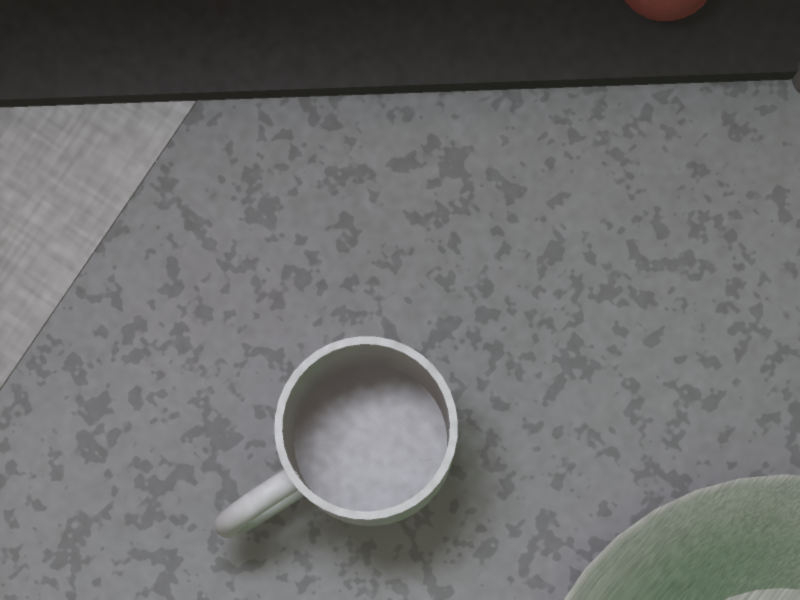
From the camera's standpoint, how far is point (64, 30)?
864mm

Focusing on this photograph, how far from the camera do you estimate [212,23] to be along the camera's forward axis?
2.833ft

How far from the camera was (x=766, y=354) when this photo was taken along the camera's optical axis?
857 millimetres

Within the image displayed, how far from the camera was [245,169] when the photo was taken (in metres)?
0.871

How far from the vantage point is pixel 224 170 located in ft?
2.858

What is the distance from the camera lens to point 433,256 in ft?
2.837

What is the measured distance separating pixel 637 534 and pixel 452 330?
0.117m

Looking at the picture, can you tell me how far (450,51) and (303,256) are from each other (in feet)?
0.353

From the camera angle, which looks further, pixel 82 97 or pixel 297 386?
pixel 82 97

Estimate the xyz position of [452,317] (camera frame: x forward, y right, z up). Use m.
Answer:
(0.861, 0.022, -0.007)

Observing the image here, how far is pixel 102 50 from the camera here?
86.2 cm

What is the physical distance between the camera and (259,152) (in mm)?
872

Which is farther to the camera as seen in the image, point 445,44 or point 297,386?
point 445,44

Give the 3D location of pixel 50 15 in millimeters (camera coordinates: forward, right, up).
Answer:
(865, -150, 122)

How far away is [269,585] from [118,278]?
0.146 m

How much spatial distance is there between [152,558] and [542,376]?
18.1cm
